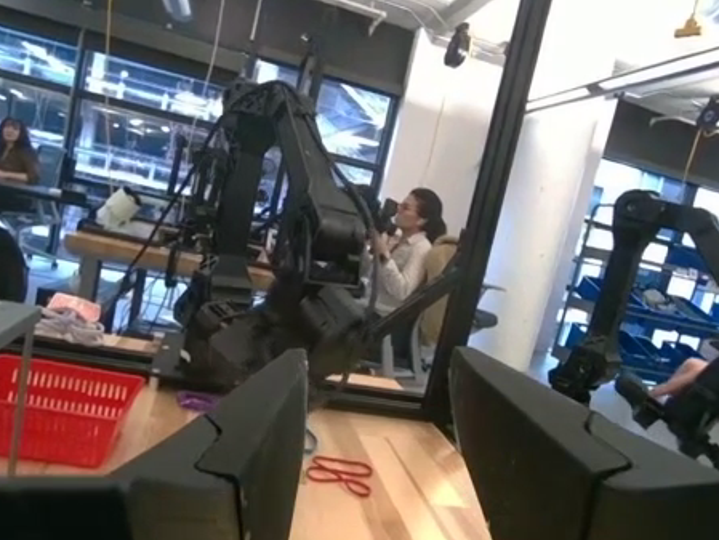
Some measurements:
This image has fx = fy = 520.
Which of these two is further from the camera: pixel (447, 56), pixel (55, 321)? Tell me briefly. Pixel (447, 56).
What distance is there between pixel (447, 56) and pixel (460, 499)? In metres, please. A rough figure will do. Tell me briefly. Around 4.14 m, point to point.
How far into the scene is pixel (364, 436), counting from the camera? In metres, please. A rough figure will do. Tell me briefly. Around 0.69 m.
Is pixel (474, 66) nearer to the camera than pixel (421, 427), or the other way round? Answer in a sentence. Pixel (421, 427) is closer.
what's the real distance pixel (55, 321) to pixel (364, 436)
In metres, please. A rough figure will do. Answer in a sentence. My estimate is 0.46 m.
